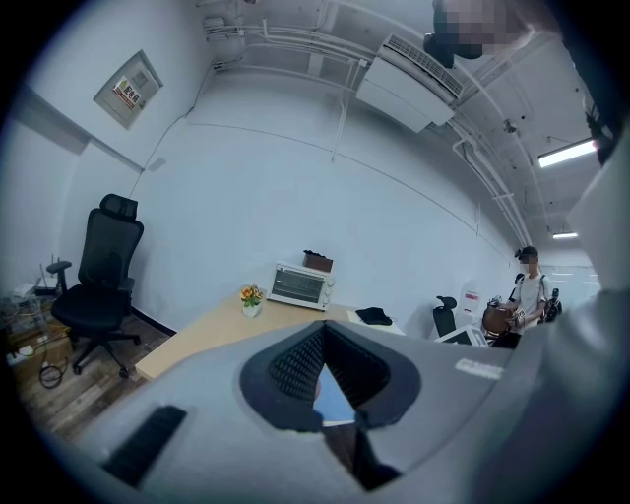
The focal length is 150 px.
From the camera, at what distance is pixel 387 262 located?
1.347 metres

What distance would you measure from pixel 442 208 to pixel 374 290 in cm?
139.3

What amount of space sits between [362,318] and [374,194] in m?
1.116

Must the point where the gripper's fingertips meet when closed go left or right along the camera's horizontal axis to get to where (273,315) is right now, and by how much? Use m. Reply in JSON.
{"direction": "left", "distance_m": 0.249}

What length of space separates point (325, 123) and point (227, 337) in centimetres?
185.5

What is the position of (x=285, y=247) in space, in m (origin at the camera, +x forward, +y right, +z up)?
(1.182, -0.267, 0.016)

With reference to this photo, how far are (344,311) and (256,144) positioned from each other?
1647 millimetres

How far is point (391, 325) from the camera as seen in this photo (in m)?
0.781

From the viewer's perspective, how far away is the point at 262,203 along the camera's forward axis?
3.772 feet

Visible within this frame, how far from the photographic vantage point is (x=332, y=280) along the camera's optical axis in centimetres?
96.9

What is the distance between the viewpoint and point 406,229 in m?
1.397

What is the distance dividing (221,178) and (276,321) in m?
1.229

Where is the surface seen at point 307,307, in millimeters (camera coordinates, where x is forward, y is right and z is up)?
(963, -77, -393)

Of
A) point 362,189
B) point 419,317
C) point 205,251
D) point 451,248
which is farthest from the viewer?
point 451,248

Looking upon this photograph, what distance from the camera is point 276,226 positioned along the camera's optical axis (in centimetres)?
116.9

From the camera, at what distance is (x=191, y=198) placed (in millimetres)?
1029

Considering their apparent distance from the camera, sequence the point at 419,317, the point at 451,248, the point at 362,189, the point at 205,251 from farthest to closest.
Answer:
the point at 451,248 > the point at 419,317 > the point at 362,189 > the point at 205,251

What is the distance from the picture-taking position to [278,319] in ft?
2.284

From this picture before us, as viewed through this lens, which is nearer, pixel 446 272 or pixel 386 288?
pixel 386 288

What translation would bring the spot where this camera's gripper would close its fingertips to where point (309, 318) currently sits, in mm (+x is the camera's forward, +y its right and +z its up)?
(707, -63, -348)

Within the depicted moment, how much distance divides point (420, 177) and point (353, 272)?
4.599ft

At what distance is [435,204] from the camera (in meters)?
1.500

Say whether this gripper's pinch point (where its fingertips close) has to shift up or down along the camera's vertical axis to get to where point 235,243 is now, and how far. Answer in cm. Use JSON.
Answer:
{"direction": "up", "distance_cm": 10.1}

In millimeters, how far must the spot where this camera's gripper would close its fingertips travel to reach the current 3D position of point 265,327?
604

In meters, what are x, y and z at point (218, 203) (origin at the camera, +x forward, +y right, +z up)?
(1.079, -0.848, 0.389)

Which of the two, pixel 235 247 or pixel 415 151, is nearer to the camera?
pixel 235 247
